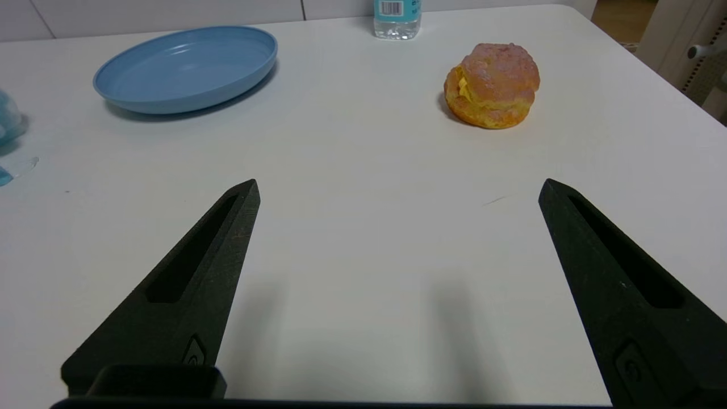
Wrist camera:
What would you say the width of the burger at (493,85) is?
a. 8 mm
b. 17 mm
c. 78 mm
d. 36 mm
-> c
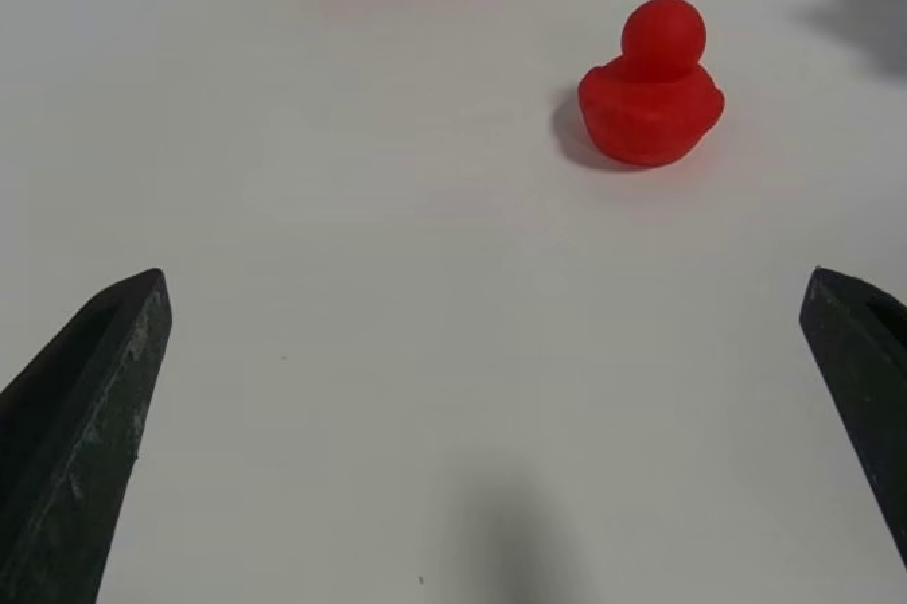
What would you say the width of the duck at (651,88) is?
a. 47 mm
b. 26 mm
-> a
